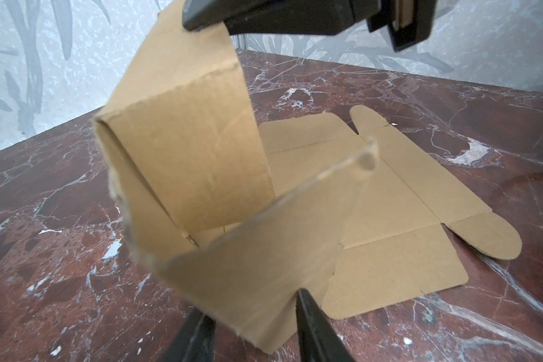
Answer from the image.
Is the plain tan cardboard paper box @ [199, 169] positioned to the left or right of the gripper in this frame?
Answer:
left
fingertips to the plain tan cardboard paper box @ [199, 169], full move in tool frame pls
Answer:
left: 0.8 inches; up: 2.3 inches; forward: 0.2 inches
